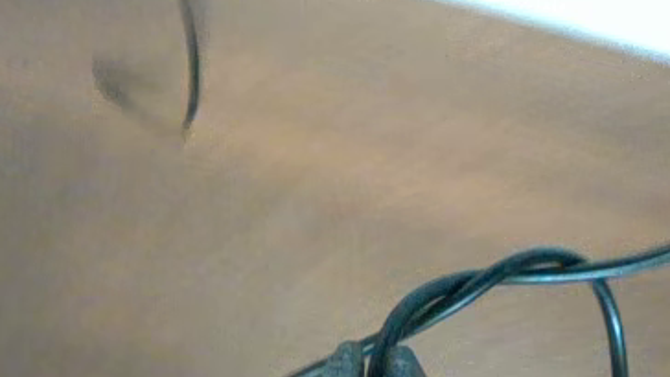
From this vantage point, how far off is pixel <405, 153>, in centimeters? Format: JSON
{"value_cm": 35.3}

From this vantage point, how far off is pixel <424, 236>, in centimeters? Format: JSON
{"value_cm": 34.2}

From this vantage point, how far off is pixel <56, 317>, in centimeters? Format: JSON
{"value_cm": 32.0}

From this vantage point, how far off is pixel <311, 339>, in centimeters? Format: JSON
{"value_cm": 32.6}

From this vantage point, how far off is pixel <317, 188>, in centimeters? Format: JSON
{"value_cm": 34.5}

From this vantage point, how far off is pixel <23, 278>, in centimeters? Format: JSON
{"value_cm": 32.3}

